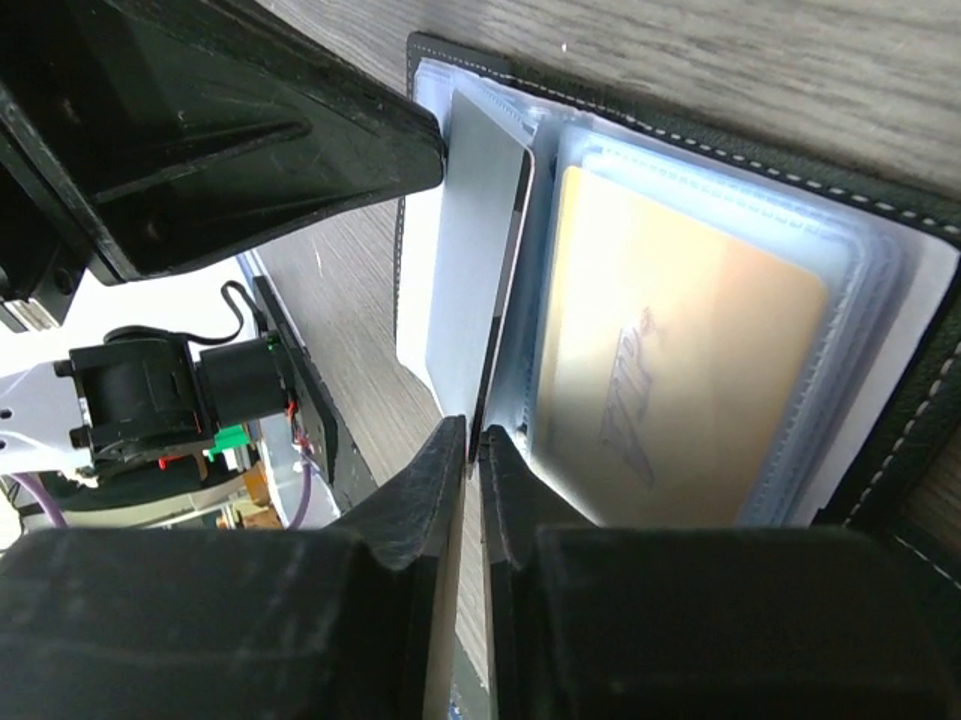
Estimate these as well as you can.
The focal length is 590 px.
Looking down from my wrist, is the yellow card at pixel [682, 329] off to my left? No
